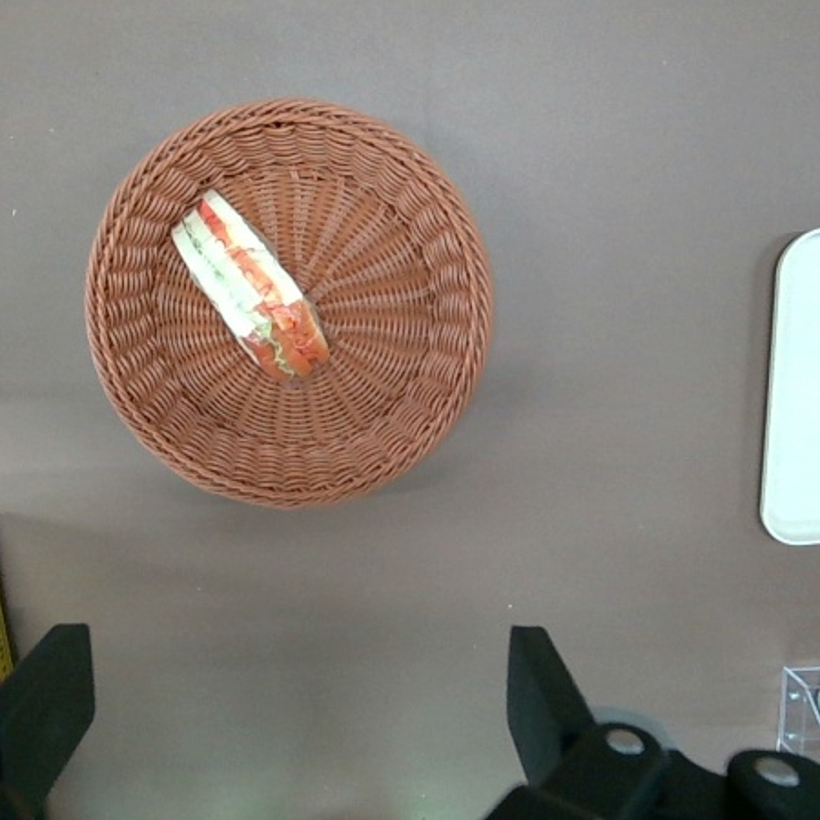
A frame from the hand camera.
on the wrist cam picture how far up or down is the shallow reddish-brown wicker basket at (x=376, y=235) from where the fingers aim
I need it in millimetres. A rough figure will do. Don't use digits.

Up by one hundred twenty-one millimetres

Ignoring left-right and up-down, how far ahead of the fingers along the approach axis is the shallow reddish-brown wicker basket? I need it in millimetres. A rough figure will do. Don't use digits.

Four hundred two millimetres

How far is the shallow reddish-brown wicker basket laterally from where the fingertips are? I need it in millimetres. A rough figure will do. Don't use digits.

Right by twenty-eight millimetres

